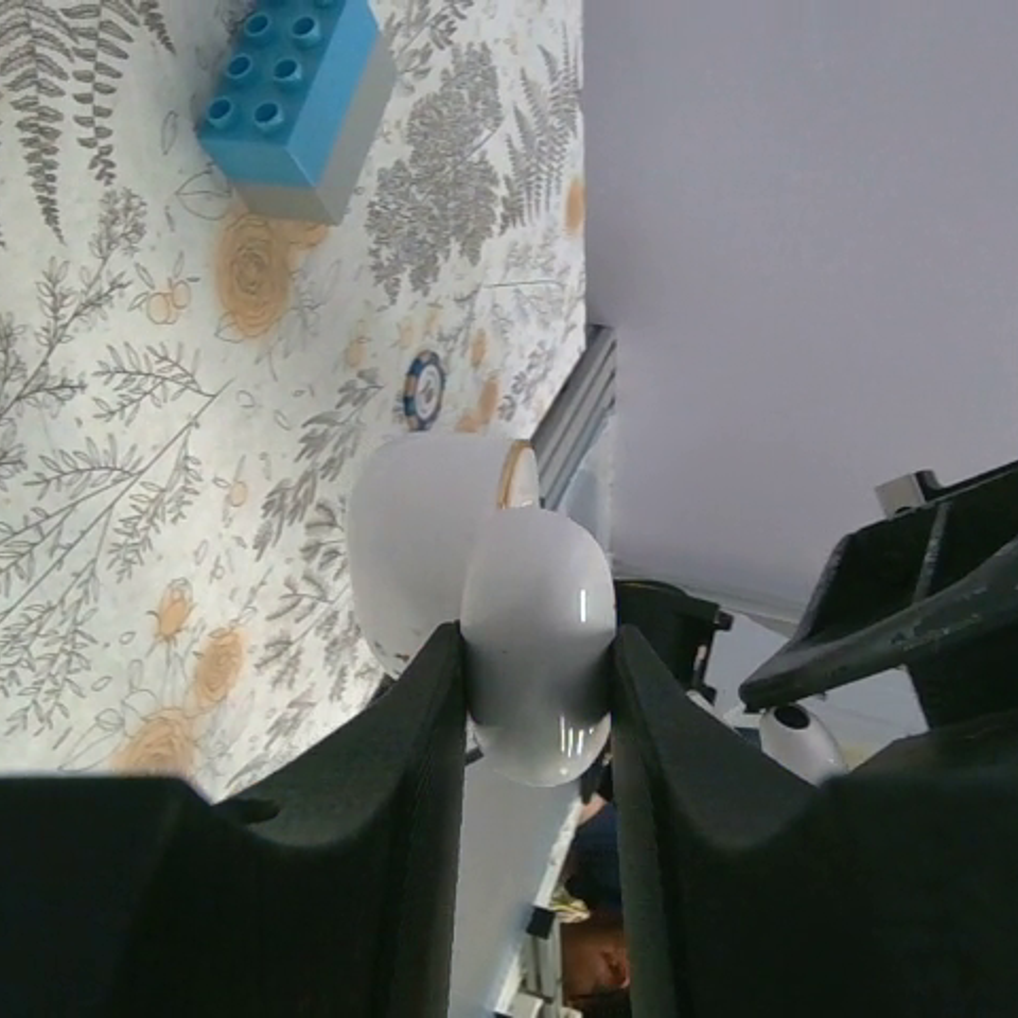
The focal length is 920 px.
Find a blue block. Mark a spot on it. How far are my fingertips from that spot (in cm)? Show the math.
Where the fingertips would meet: pixel (544, 633), depth ≈ 14.9 cm
Blue block: pixel (270, 126), depth ≈ 26.2 cm
Forward = object depth - fingertip depth = 26.2 - 14.9 = 11.3 cm
Right of the fingertips ≈ -8.1 cm
Down from the fingertips ≈ -13.2 cm
Straight-line distance = √(forward² + right² + down²) = √(11.3² + (-8.1)² + (-13.2)²) = 19.2 cm
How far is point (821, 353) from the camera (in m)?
0.759
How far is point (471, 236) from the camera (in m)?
0.477
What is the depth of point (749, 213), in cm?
69.9
